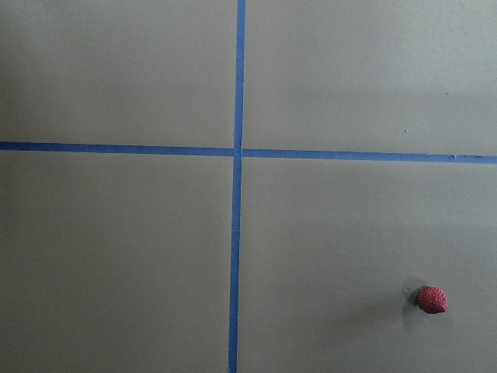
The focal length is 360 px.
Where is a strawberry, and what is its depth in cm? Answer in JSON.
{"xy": [432, 298], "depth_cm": 40.3}
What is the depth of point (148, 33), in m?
0.441
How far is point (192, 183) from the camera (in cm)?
43.1
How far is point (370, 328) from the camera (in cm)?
42.6
